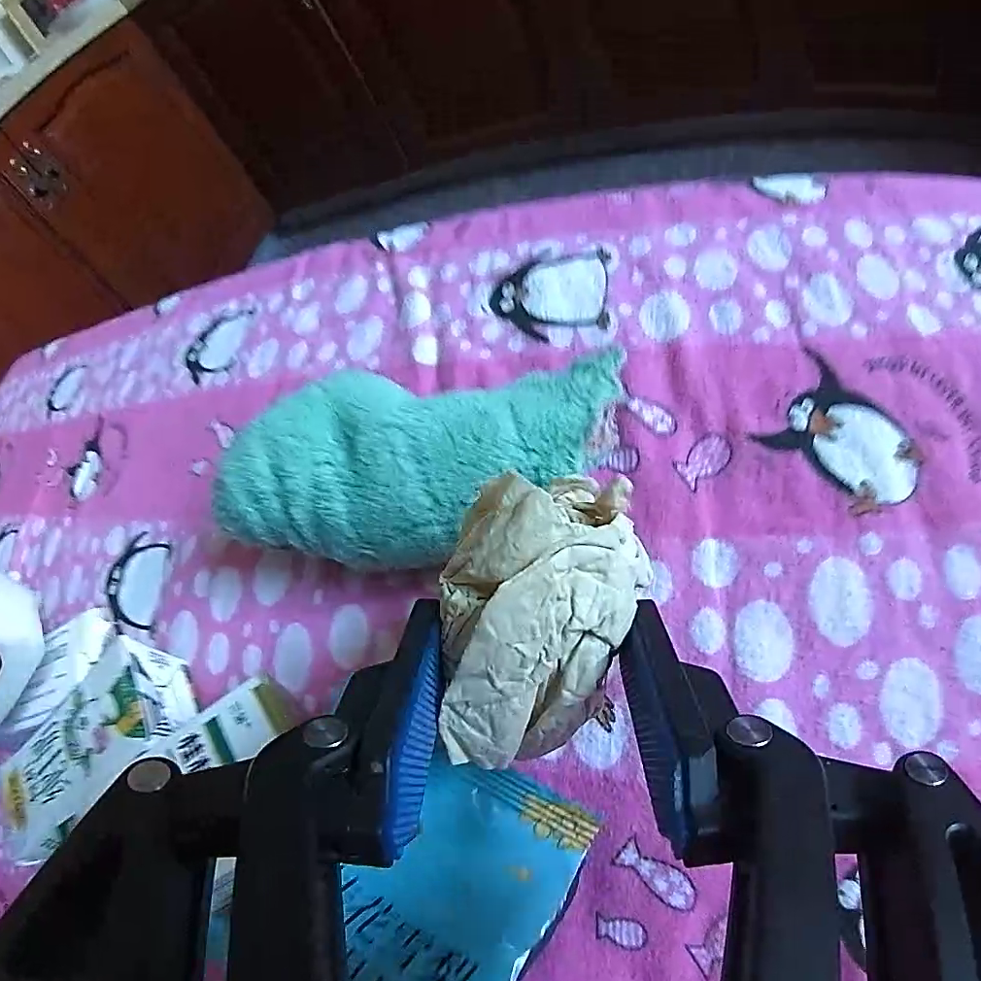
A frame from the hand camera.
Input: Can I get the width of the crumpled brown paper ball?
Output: Close to 1.4 inches.
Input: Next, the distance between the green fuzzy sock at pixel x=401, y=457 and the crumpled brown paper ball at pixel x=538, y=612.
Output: ~3.1 inches
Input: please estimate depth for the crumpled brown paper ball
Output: It's 4.0 inches away.
